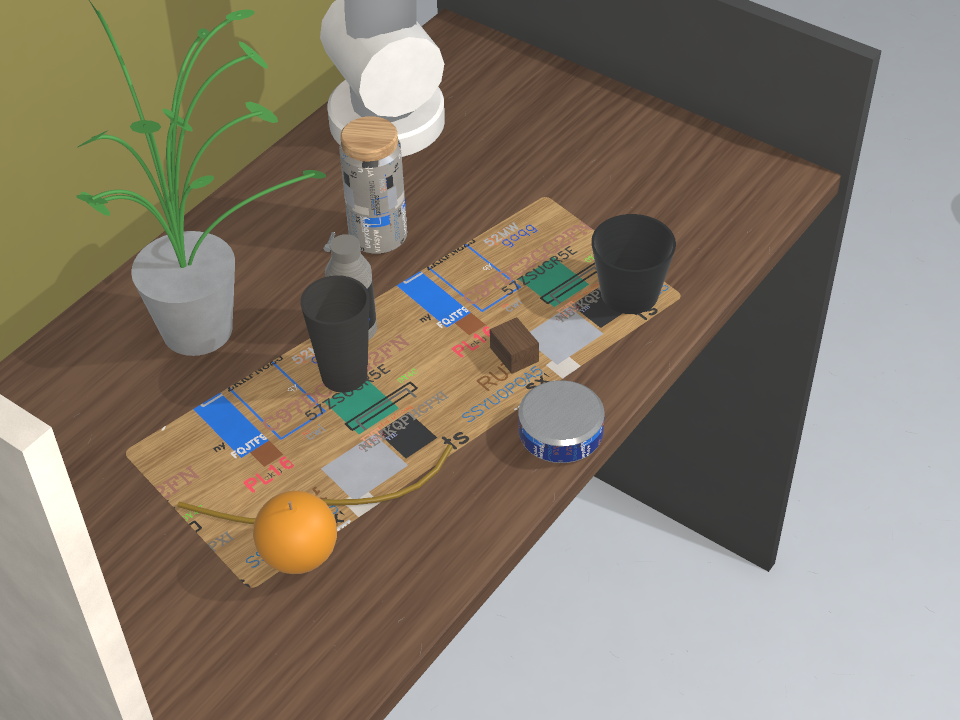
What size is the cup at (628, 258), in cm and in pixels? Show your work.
Real span ≈ 10.4 cm
Endpoints: (611, 307), (643, 215)
Apparent span = √((643 - 611)² + (307 - 215)²) = 97 px
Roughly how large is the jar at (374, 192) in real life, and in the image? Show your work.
Real span ≈ 15.5 cm
Endpoints: (367, 117), (380, 252)
Apparent span = √((380 - 367)² + (252 - 117)²) = 136 px
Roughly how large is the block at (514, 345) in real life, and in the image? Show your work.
Real span ≈ 5.2 cm
Endpoints: (498, 326), (530, 364)
Apparent span = √((530 - 498)² + (364 - 326)²) = 50 px
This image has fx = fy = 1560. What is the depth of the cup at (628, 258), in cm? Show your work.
Depth = focal length × real span / apparent span = 1560 × 10.4 / 97 = 167.3 cm
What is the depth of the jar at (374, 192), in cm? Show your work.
Depth = focal length × real span / apparent span = 1560 × 15.5 / 136 = 177.8 cm
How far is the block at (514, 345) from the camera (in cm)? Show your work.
Depth = focal length × real span / apparent span = 1560 × 5.2 / 50 = 162.2 cm
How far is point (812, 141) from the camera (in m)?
1.814
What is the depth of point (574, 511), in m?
2.491
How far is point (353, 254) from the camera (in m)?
1.570
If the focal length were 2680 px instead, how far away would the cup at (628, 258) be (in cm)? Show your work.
Depth = focal length × real span / apparent span = 2680 × 10.4 / 97 = 287.3 cm
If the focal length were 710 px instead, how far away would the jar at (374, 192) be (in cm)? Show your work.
Depth = focal length × real span / apparent span = 710 × 15.5 / 136 = 80.9 cm
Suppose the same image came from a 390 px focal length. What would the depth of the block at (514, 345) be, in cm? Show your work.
Depth = focal length × real span / apparent span = 390 × 5.2 / 50 = 40.6 cm
